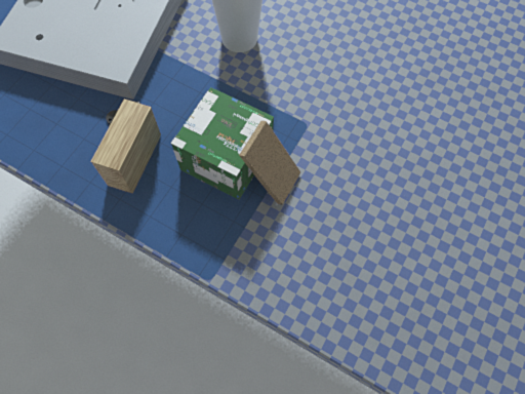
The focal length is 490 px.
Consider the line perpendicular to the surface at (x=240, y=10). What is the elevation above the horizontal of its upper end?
Approx. 6 degrees
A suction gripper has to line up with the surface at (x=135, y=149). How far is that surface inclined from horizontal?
Approx. 89 degrees
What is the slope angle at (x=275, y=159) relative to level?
Approx. 58 degrees
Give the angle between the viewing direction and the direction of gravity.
Approx. 23 degrees
